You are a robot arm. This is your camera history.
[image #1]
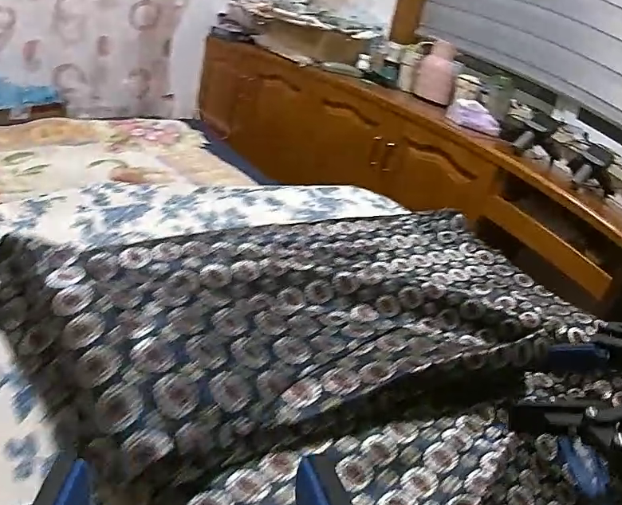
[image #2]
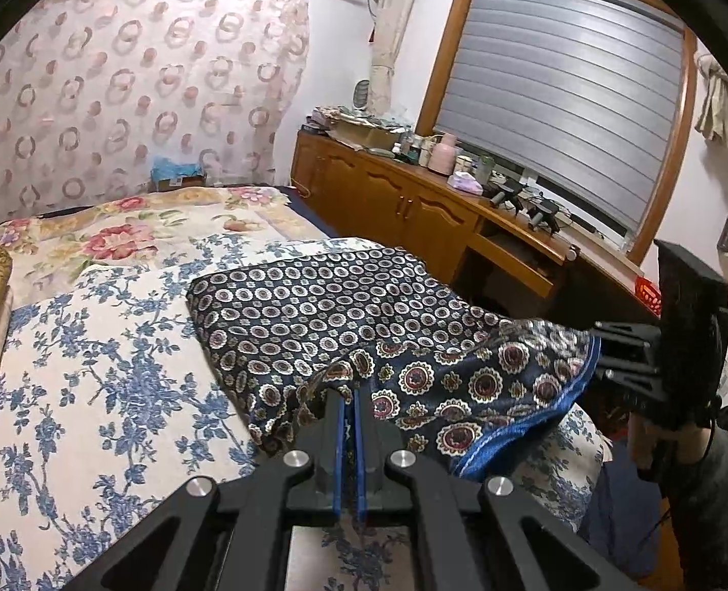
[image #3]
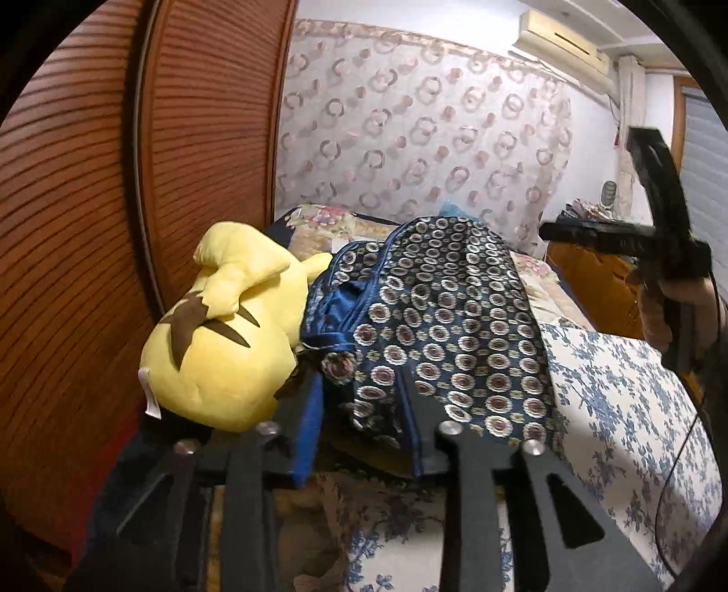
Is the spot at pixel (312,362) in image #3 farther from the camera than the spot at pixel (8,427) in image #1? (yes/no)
No.
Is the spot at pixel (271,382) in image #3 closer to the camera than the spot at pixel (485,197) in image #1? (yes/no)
Yes.
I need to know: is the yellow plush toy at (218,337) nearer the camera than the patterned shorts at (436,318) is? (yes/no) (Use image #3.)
No.
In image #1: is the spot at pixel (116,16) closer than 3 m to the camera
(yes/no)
Yes.
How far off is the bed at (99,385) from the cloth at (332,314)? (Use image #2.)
0.2 m.
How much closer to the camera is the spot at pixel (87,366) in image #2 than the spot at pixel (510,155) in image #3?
1.5 m.
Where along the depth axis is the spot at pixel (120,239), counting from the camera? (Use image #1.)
0.3 m.
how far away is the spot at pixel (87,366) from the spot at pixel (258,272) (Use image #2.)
0.2 m.
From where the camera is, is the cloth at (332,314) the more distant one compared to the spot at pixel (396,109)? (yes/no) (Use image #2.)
No.
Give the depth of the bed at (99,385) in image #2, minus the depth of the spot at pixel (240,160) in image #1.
-1.2 m.
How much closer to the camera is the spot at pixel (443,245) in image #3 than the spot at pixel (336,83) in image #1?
1.4 m.
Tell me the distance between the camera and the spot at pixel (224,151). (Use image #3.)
0.7 m.
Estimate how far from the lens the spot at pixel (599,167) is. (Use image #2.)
1.1 m.
